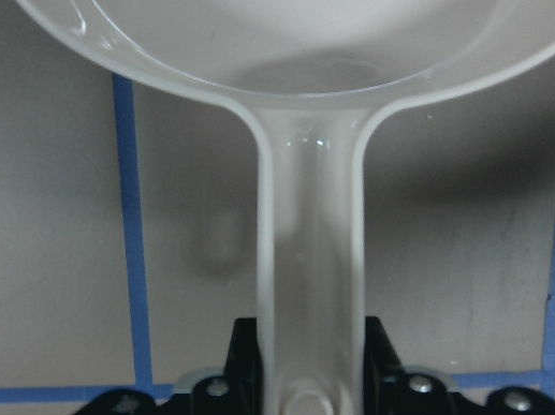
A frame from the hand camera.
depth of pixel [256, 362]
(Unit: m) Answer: 0.129 m
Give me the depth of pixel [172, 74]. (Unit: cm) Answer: 19.2 cm
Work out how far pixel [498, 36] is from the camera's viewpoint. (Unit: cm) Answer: 19.1 cm
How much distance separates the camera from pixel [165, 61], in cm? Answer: 19.9 cm
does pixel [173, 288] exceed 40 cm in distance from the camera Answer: No
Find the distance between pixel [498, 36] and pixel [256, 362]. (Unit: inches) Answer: 5.9 in
